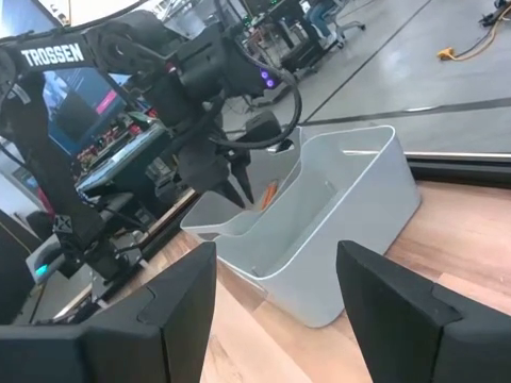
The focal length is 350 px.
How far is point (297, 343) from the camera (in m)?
0.308
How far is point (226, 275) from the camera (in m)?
0.473
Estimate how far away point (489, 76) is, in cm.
205.0
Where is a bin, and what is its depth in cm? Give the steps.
Position in the image: (350, 200)
Endpoints: (265, 289), (399, 145)
Apparent span = √((399 − 265)² + (289 − 145)²) = 197 px
True span ≈ 17.8 cm
Distance from the camera = focal length × true span / apparent span = 350 × 17.8 / 197 = 31.6 cm
